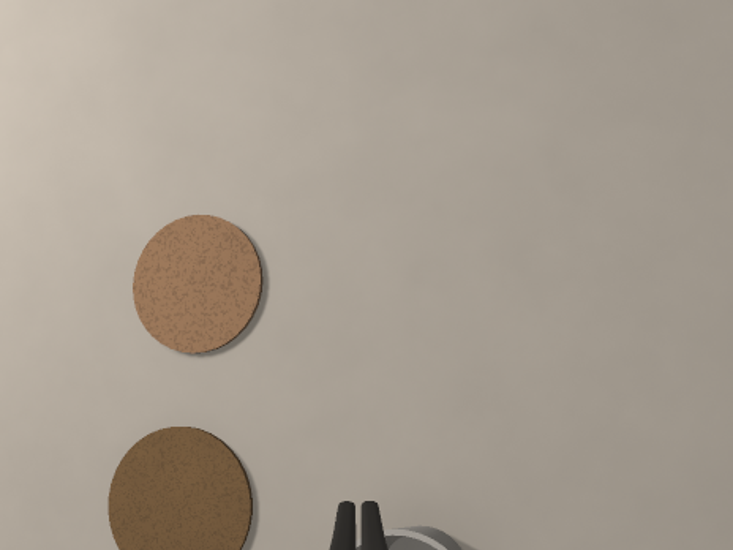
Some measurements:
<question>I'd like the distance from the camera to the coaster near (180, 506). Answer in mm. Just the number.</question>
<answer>453</answer>
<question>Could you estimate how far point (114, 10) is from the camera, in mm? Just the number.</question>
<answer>529</answer>
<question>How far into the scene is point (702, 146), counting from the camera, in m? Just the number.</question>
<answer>0.415</answer>
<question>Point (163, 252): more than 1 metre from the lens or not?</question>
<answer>No</answer>
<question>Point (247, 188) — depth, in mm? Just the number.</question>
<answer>481</answer>
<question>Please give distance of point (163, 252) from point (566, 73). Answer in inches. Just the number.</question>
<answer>11.2</answer>
